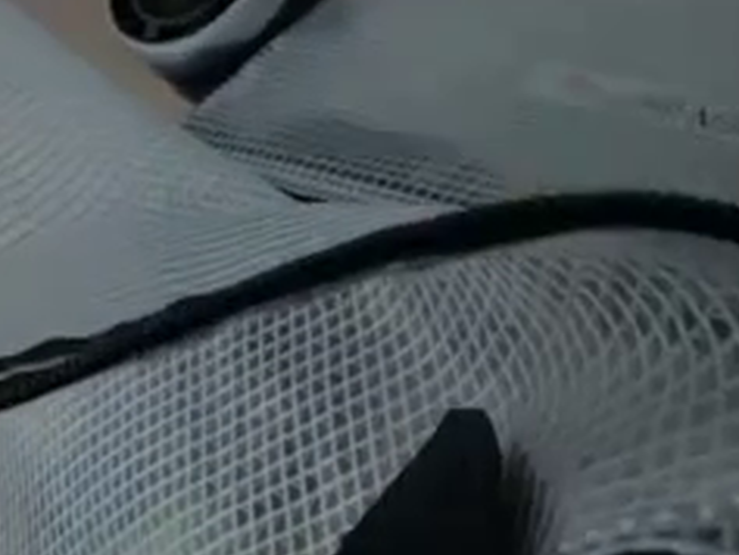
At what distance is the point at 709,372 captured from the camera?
0.10 metres

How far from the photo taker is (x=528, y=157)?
0.21m

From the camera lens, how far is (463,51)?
0.25 metres

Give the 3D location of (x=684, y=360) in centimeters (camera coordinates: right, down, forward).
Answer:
(3.3, 0.9, 10.5)

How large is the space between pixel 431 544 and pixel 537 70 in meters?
0.18

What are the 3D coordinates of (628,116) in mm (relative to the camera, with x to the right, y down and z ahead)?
(56, -35, 219)

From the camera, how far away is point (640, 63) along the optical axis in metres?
0.23

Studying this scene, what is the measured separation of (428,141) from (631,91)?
0.154ft

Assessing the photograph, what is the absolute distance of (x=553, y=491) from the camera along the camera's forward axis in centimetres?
8.5

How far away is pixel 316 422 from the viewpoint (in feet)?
0.42

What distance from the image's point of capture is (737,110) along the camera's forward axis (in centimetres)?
21.1

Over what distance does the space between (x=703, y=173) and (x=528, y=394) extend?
104mm

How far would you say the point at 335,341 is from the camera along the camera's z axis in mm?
134

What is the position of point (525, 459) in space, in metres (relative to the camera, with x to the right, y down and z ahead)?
(0.014, 0.016, 0.091)

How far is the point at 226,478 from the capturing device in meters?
0.13
